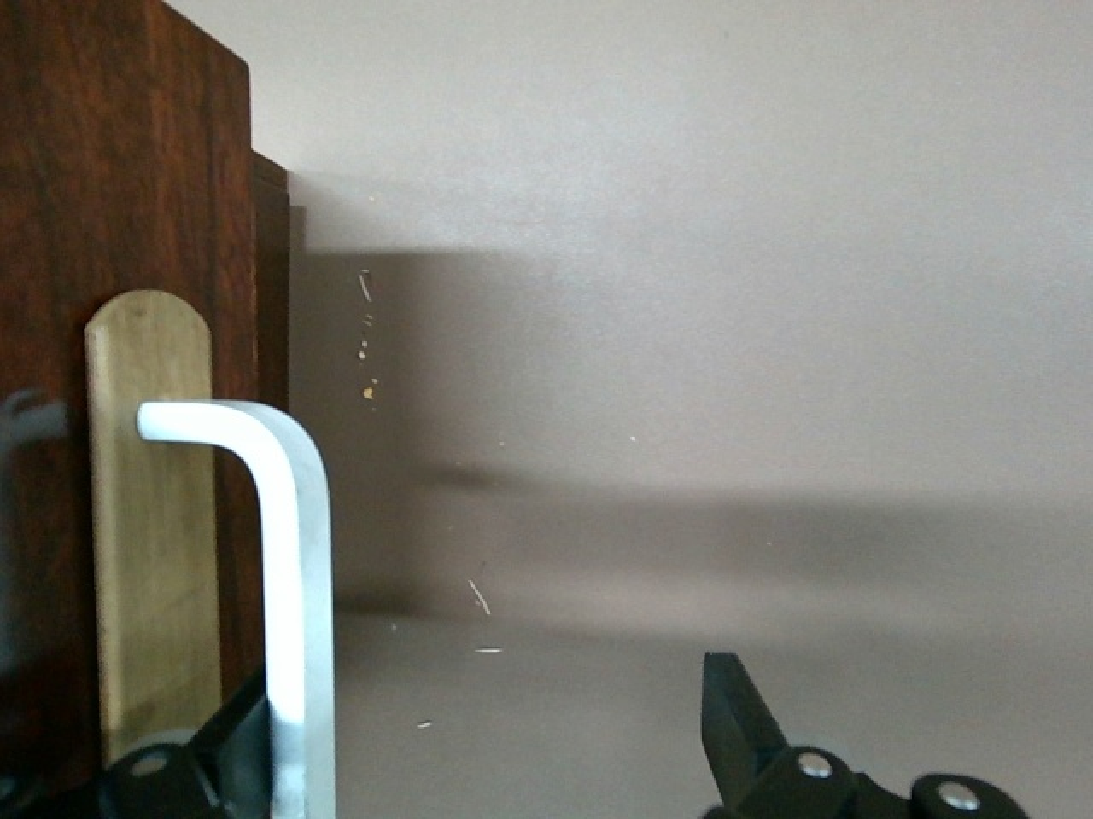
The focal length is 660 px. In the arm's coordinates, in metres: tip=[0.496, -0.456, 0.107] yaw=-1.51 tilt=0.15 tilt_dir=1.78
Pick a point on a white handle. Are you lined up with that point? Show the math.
White handle: pixel (275, 447)
Where the gripper would land: (568, 534)
Offset right in the image: about -0.033 m
Offset up in the image: about 0.061 m
Image right, in the arm's axes = (cos(yaw), sin(yaw)) = (cos(-1.51), sin(-1.51)) = (0.061, -0.998)
Image up, in the arm's axes = (-sin(yaw), cos(yaw)) = (0.998, 0.061)
Move = offset right * image right + offset up * image up = -0.033 * (0.061, -0.998) + 0.061 * (0.998, 0.061) = (0.059, 0.037) m
Target = tip + move = (0.496, -0.456) + (0.059, 0.037) = (0.555, -0.419) m
Length of the move = sqrt(0.059^2 + 0.037^2) = 0.070 m
Lined up (within 0.02 m)? 0.070 >= 0.02, so no
